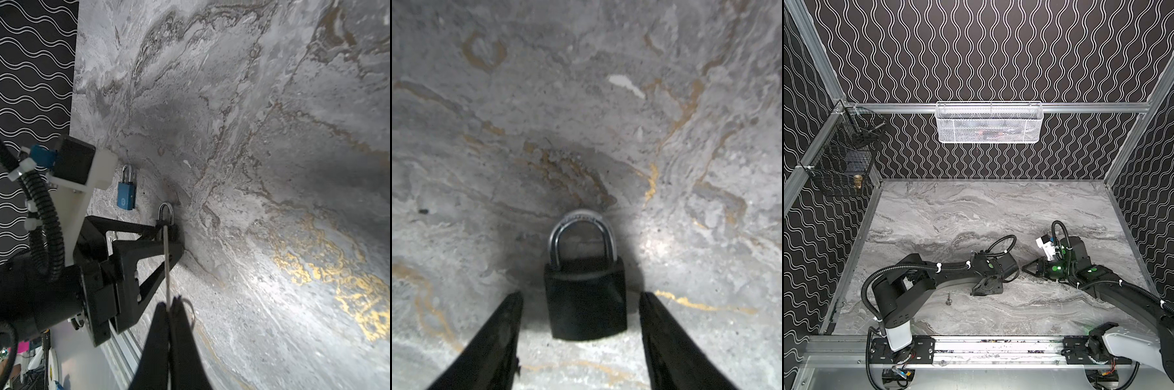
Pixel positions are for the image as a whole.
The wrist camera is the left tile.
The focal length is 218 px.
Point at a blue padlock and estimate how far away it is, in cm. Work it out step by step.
Position in the image: (127, 196)
Edges: (125, 209), (128, 164)
Span in pixels = sqrt((128 - 125)^2 + (209 - 164)^2) = 45 px
True span: about 6.5 cm
Depth = focal length * true span / span in pixels = 218 * 6.5 / 45 = 31.5 cm
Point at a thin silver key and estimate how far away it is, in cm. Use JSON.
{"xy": [166, 267], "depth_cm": 19.9}
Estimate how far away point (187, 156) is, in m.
0.229
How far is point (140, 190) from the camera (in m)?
0.304
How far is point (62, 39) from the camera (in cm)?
62.9
